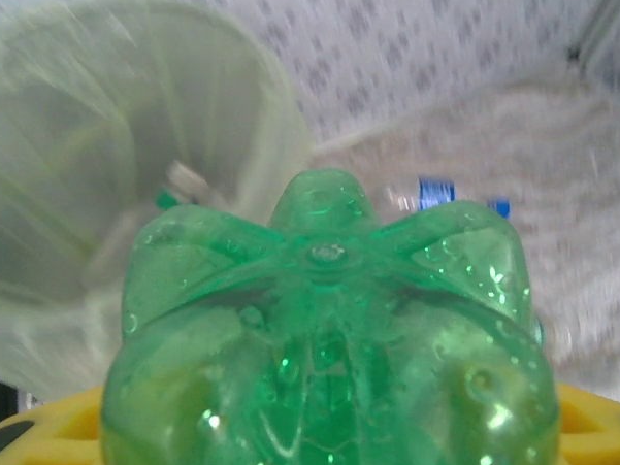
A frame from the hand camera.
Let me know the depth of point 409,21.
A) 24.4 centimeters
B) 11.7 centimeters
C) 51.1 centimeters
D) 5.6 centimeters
C)
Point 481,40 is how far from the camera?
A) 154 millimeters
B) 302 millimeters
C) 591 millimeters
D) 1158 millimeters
C)
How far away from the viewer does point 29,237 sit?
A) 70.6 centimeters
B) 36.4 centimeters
B)
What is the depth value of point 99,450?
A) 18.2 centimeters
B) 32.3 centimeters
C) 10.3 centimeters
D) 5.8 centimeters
D)
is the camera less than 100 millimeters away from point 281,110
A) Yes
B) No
B)
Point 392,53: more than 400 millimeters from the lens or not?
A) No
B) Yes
B)
